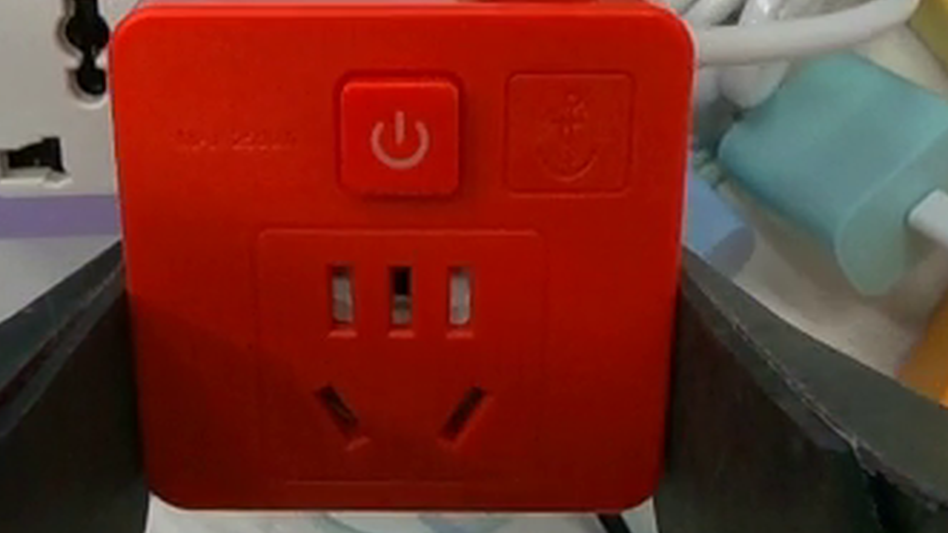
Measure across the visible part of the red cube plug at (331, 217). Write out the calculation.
True size: about 5.7 cm
Edges: (121, 217), (683, 217)
Size in pixels = 683 - 121 = 562 px
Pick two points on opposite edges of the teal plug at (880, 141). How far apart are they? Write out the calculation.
True size: about 4.1 cm
Edges: (802, 233), (926, 90)
Size in pixels = sqrt((926 - 802)^2 + (233 - 90)^2) = 189 px
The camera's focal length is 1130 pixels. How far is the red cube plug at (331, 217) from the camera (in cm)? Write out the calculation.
Distance from the camera = focal length * true size / size in pixels = 1130 * 5.7 / 562 = 11.5 cm
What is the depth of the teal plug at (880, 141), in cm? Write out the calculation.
Distance from the camera = focal length * true size / size in pixels = 1130 * 4.1 / 189 = 24.5 cm
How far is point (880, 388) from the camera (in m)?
0.093
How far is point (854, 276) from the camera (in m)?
0.235
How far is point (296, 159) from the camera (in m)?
0.112
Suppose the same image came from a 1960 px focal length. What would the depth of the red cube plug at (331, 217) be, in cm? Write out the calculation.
Distance from the camera = focal length * true size / size in pixels = 1960 * 5.7 / 562 = 19.9 cm
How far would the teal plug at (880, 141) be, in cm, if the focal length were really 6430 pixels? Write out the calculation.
Distance from the camera = focal length * true size / size in pixels = 6430 * 4.1 / 189 = 139.5 cm
